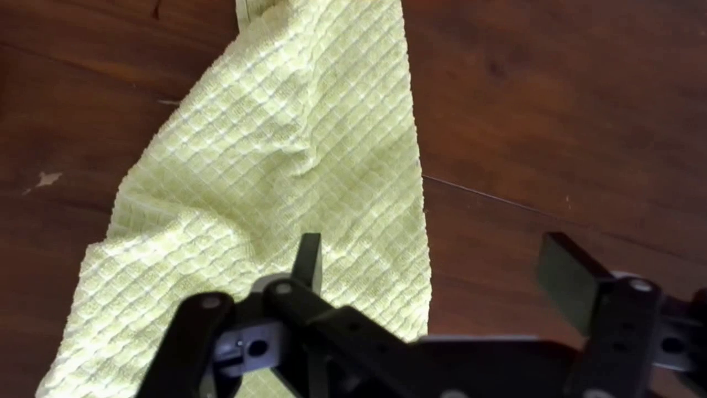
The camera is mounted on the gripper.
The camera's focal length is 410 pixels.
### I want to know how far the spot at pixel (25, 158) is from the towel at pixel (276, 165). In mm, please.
Measured point to point, the spot at pixel (25, 158) and the towel at pixel (276, 165) are 143 mm apart.

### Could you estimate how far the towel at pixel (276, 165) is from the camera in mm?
The picture puts the towel at pixel (276, 165) at a depth of 257 mm.

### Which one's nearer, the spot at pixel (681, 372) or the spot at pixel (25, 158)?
The nearer to the camera, of the spot at pixel (681, 372) and the spot at pixel (25, 158), is the spot at pixel (681, 372).

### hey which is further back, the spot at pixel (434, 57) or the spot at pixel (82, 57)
In this photo, of the spot at pixel (434, 57) and the spot at pixel (82, 57), the more distant one is the spot at pixel (434, 57).

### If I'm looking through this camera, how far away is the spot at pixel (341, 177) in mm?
The z-distance from the camera to the spot at pixel (341, 177) is 273 mm.

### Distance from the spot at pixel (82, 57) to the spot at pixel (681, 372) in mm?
A straight line from the spot at pixel (681, 372) to the spot at pixel (82, 57) would be 308 mm long.

